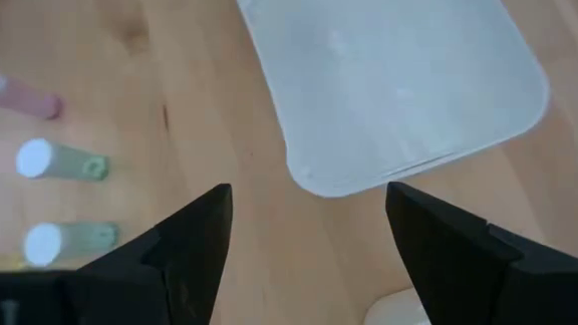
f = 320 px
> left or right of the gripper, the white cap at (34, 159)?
left
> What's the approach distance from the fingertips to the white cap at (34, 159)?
roughly 0.100 m
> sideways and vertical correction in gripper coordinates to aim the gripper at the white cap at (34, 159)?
left 0.177 m; down 0.029 m
